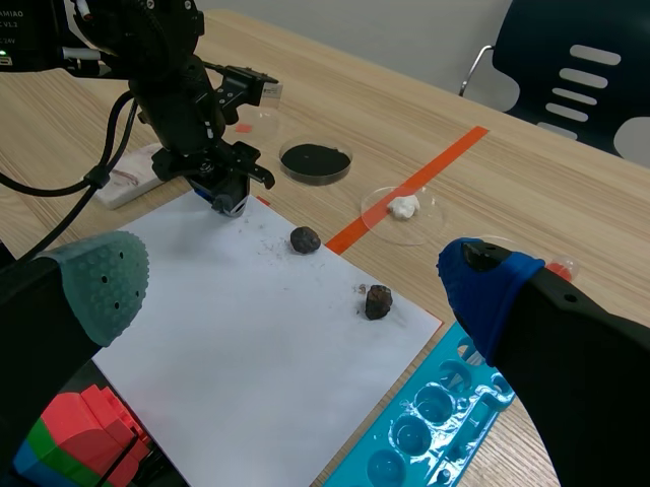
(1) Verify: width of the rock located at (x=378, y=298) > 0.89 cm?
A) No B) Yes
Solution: B) Yes
